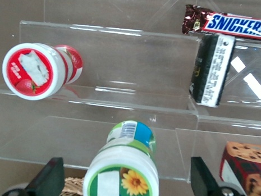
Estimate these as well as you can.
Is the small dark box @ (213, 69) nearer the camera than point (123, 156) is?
No.
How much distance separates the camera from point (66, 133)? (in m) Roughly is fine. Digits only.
0.25
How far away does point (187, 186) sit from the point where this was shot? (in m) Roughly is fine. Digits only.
0.41
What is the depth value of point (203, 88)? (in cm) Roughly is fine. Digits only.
23
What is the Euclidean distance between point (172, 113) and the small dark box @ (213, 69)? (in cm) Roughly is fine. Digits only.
6
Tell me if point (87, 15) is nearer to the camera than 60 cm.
Yes.
